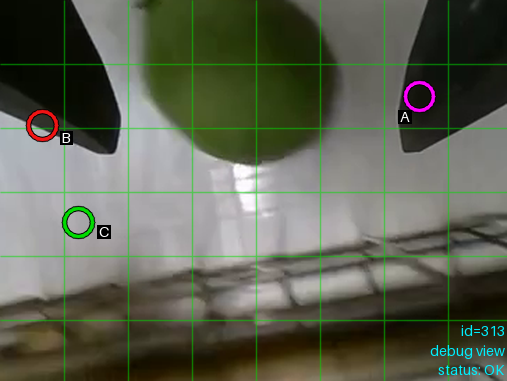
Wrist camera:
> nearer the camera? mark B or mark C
Mark B is in front.
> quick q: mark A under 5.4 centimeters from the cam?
no
